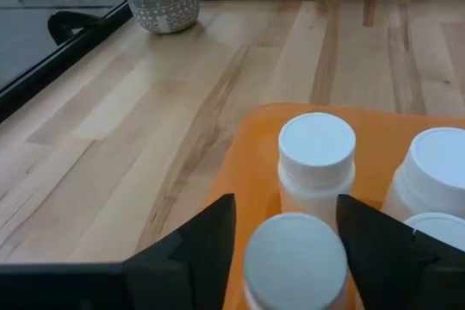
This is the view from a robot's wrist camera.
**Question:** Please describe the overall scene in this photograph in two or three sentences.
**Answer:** Several white containers with round white tops are grouped on an orange surface, which rests on a light wooden surface with a plank pattern. The dark jaws of a gripper extend into the view from the bottom, on either side of one of the white containers. Part of a light-coloured patterned object and a black edge are visible in the upper left.

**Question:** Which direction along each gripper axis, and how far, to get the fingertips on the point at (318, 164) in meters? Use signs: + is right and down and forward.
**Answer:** [0.016, -0.009, 0.023]

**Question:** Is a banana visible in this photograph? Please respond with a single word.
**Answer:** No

